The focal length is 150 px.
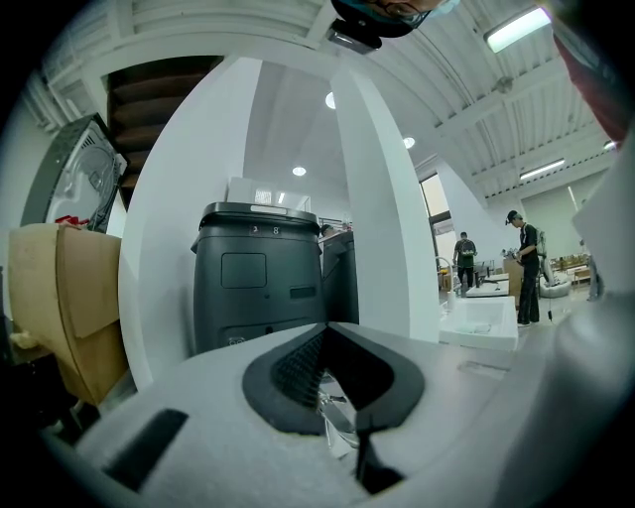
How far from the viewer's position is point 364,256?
1.876ft

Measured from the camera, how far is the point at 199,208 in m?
0.757

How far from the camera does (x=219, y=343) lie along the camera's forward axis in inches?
15.82

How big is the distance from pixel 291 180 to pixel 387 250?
6.026 m

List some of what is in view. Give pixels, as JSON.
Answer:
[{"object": "cardboard box", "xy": [59, 298]}]

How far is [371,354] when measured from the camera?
6.5cm

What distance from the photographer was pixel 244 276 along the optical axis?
0.483 meters

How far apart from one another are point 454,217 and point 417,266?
5.418 metres

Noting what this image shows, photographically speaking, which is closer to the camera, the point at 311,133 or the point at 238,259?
the point at 238,259

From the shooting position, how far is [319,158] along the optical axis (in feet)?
15.678

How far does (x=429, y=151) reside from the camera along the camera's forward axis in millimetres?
3900

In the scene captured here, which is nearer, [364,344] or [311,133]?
[364,344]

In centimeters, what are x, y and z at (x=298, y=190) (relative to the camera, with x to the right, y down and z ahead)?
(-100.1, -261.5, 610.6)

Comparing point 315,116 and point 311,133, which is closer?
point 315,116

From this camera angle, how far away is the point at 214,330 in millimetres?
407

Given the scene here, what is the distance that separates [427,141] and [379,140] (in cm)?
183.9

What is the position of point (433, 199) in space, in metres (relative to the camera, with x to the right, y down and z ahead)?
(4.052, -1.906, 4.583)

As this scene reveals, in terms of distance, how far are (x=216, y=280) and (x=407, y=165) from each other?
84.6cm
